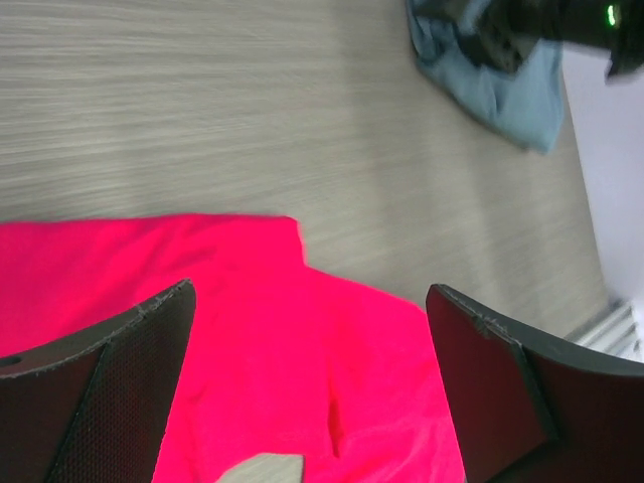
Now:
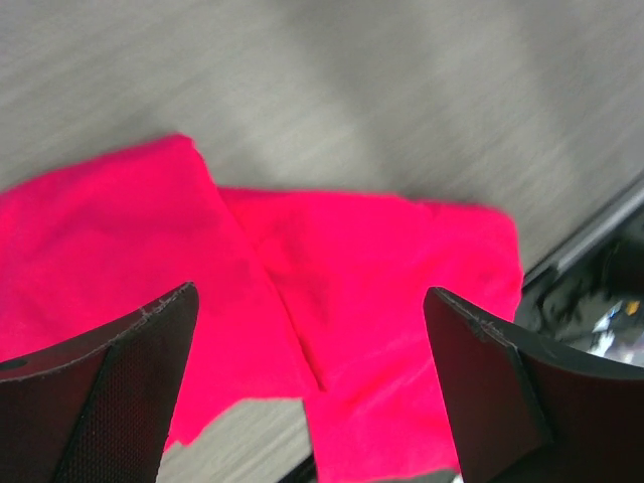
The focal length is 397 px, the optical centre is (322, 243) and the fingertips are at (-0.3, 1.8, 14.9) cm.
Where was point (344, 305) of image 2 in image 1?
[370, 380]
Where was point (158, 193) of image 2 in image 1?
[261, 252]
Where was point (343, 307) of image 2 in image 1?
[369, 381]
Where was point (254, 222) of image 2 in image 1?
[318, 298]
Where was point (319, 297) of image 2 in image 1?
[353, 368]
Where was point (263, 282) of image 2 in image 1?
[317, 347]
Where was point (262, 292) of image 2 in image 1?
[314, 354]
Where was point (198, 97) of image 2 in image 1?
[301, 196]
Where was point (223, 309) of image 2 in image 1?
[280, 364]
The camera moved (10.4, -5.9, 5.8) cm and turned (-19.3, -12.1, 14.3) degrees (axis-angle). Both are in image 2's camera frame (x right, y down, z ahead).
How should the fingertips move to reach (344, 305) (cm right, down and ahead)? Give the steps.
Same point in image 1: (370, 380)
Lens distortion: small
With the camera's turn undone = (370, 380) rotated by (19.3, 12.1, -14.3) degrees = (470, 219)
Parallax in x = 470 - 344 = 126 px
Pixels from centre = 470 - 322 = 148 px
Depth = (focal length * move right - pixels from centre * move ahead) / parallax = (397 * 10.4 - 148 * 5.8) / 126 = (4128.8 - 858.4) / 126 = 3270.4 / 126 = 26.0 cm
Right of the camera = (x - centre x) * depth / focal length = (344 - 322) * 26.0 / 397 = 1.4 cm
Down from the camera = (y - centre y) * depth / focal length = (305 - 243) * 26.0 / 397 = 4.1 cm
From the fingertips = (right, down, depth) - fingertips = (1.4, 4.1, 26.0) - (-0.3, 1.8, 14.9) = (1.7, 2.3, 11.1) cm
Would the fingertips close on that exact spot? no
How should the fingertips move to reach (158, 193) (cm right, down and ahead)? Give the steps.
Same point in image 1: (261, 252)
Lens distortion: small
With the camera's turn undone = (261, 252) rotated by (19.3, 12.1, -14.3) degrees = (331, 121)
Parallax in x = 331 - 158 = 173 px
Pixels from centre = 331 - 322 = 9 px
Depth = (focal length * move right - pixels from centre * move ahead) / parallax = (397 * 10.4 - 9 * 5.8) / 173 = (4128.8 - 52.2) / 173 = 4076.6 / 173 = 23.6 cm
Right of the camera ≈ -9.9 cm
Down from the camera ≈ -3.0 cm
From the fingertips = (right, down, depth) - fingertips = (-9.9, -3.0, 23.6) - (-0.3, 1.8, 14.9) = (-9.6, -4.8, 8.7) cm
Would the fingertips close on that exact spot? no
